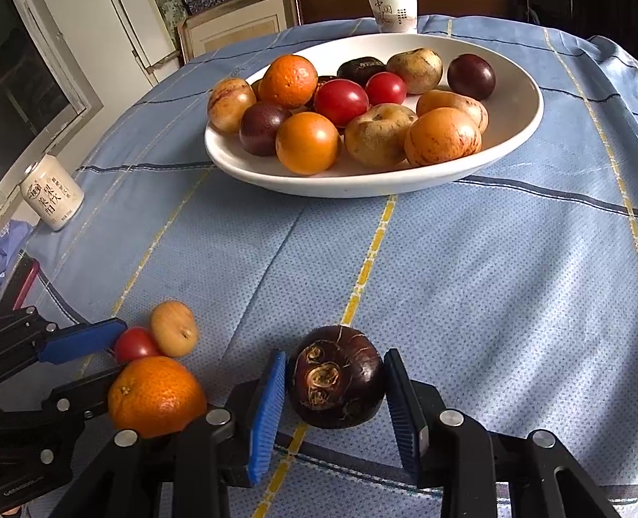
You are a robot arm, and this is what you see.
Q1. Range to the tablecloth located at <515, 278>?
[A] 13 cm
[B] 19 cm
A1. A

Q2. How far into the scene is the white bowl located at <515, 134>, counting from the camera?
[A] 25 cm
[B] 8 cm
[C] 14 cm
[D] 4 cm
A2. C

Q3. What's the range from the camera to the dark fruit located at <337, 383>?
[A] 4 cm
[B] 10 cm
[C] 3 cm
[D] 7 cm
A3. B

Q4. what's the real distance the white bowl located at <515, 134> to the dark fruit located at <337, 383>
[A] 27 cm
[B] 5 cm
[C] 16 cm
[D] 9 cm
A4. C

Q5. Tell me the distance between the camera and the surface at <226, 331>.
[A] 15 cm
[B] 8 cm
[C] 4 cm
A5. A

